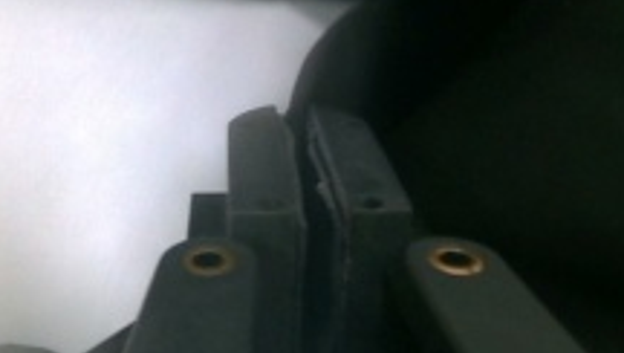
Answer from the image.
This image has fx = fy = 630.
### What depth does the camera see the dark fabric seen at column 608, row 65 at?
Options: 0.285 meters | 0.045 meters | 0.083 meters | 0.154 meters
0.154 meters

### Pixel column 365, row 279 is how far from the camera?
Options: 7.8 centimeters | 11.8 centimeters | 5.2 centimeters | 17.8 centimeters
7.8 centimeters

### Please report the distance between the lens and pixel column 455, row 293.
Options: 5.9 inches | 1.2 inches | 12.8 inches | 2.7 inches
2.7 inches

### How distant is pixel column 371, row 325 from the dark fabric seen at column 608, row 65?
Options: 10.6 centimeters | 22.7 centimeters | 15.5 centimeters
10.6 centimeters

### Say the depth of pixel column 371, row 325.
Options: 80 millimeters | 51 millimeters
80 millimeters

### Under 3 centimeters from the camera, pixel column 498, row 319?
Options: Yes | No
No

